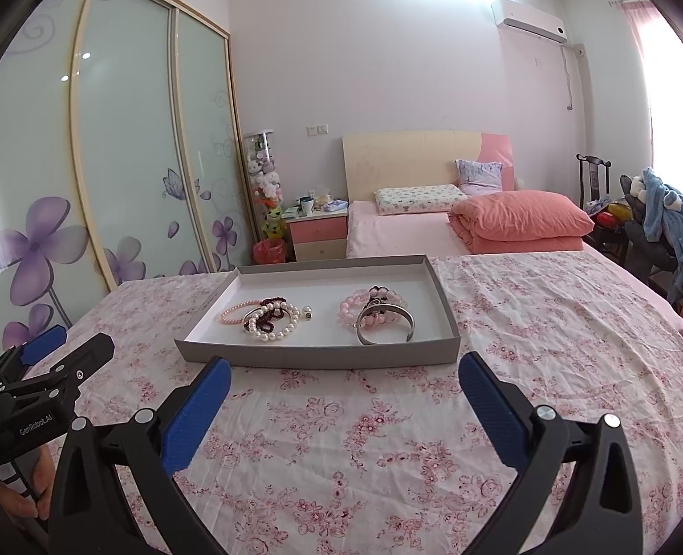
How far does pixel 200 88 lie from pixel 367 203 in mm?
1579

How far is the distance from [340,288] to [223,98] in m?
2.199

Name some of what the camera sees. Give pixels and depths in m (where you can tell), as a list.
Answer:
- shallow grey tray (317, 358): 0.265 m
- pink floral sheet (391, 434): 0.198 m
- silver open bangle (386, 329)

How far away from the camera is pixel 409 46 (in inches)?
64.59

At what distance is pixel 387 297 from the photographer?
37.5 centimetres

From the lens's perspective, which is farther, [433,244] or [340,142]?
[340,142]

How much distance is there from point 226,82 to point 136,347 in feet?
7.742

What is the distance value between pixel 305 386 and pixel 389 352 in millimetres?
90

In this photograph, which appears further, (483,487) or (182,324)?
(182,324)

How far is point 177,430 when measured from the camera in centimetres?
6.2

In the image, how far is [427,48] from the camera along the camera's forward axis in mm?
1629

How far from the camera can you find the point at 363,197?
218.7 cm

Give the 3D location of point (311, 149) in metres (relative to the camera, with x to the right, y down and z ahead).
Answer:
(-0.258, -1.069, 2.117)

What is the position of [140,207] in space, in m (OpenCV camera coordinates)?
(-0.979, -0.340, 1.043)

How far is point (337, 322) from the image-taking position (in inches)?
13.62

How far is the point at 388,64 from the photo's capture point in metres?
1.743

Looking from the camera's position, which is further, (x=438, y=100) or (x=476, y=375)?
(x=438, y=100)

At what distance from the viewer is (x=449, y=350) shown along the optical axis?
0.248 m
